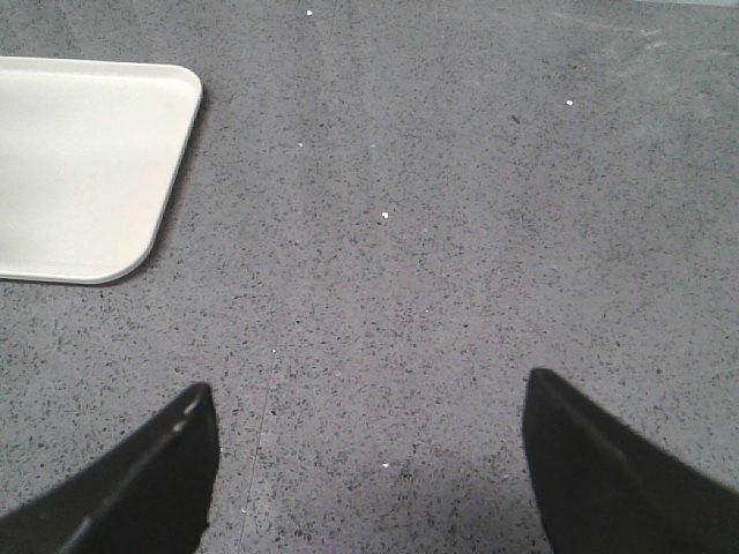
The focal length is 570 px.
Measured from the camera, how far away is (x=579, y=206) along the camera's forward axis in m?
0.426

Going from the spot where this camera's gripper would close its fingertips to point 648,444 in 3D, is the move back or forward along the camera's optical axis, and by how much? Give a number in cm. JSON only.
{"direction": "back", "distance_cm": 3.2}

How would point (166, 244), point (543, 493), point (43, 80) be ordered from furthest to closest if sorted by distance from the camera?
point (43, 80)
point (166, 244)
point (543, 493)

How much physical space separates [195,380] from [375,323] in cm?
11.5

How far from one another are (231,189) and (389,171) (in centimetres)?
12.2

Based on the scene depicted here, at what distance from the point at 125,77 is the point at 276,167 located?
171 mm

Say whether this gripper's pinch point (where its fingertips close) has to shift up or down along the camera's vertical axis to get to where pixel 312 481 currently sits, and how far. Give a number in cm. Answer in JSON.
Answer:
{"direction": "down", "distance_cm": 8.7}

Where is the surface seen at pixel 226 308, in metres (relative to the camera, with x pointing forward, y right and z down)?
(0.371, -0.091, 0.029)

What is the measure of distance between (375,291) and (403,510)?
0.449 ft

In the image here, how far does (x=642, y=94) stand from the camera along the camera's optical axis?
1.642 feet

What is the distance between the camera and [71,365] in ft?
1.138

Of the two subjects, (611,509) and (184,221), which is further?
(184,221)

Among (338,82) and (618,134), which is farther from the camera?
(338,82)

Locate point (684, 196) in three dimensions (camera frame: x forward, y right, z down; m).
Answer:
(0.433, 0.240, -0.050)

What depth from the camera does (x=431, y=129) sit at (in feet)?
1.543

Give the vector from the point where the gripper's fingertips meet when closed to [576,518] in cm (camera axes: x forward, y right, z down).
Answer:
(-2.5, 3.1, 0.9)

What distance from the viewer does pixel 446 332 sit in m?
0.364

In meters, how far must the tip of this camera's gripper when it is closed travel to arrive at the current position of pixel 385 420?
0.223

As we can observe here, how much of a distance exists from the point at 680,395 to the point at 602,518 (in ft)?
1.005

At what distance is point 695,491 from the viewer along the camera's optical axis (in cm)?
7.1

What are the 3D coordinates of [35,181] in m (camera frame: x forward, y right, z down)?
(0.428, -0.247, -0.061)

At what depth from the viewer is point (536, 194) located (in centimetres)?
43.2

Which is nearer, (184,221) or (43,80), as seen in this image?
(184,221)

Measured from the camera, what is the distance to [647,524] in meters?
0.068

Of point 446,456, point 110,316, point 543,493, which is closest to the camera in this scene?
point 543,493

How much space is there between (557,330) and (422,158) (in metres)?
0.171

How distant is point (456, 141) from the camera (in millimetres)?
463
